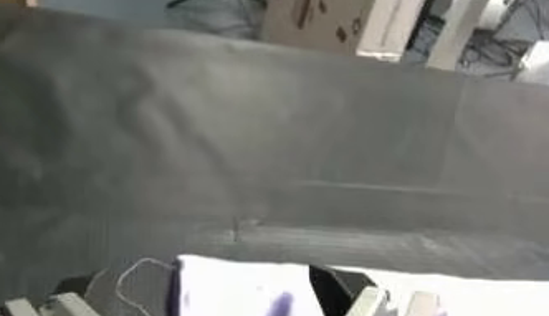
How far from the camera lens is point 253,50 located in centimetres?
40.4

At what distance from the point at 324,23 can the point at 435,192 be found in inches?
45.49

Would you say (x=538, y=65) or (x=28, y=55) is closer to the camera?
(x=28, y=55)

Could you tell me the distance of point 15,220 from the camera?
0.754 feet

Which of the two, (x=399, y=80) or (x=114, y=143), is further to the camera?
(x=399, y=80)

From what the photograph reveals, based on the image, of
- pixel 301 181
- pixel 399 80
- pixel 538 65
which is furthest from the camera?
pixel 538 65

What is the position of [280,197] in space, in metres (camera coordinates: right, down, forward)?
(0.002, 0.021, 0.291)

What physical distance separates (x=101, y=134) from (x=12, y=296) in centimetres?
11.0

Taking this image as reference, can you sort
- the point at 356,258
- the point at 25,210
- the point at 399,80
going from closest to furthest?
the point at 25,210, the point at 356,258, the point at 399,80

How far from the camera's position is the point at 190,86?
1.138 ft

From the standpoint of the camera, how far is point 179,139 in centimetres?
30.4

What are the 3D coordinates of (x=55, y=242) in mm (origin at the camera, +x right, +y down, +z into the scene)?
(-97, 37, 228)

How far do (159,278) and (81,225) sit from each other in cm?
4.4

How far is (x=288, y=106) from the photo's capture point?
0.358 meters

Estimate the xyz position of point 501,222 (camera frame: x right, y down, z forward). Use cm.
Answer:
(12.6, 3.6, 32.7)

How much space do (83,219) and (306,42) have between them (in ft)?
4.438

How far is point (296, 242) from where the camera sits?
270 millimetres

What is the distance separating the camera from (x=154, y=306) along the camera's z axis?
21.9 cm

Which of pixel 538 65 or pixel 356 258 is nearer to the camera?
pixel 356 258

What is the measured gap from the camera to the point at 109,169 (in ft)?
0.890

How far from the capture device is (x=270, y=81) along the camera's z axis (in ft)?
1.233

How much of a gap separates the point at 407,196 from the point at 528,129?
148 millimetres
